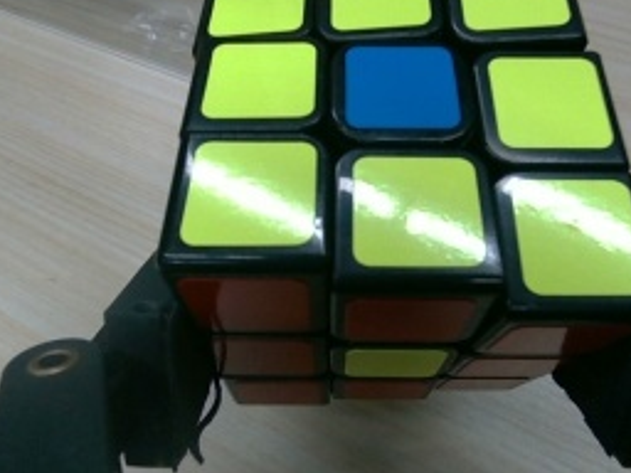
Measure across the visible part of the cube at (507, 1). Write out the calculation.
True span ~ 1.8 cm
Edge pixels: (447, 1), (575, 1)
Span in pixels = 575 - 447 = 128 px
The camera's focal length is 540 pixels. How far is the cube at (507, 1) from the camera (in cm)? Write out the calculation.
Depth = focal length * true span / span in pixels = 540 * 1.8 / 128 = 7.6 cm
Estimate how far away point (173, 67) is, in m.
0.203
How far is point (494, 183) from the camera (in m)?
0.067
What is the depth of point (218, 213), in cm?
6.1
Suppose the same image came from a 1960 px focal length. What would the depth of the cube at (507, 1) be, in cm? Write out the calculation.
Depth = focal length * true span / span in pixels = 1960 * 1.8 / 128 = 27.6 cm
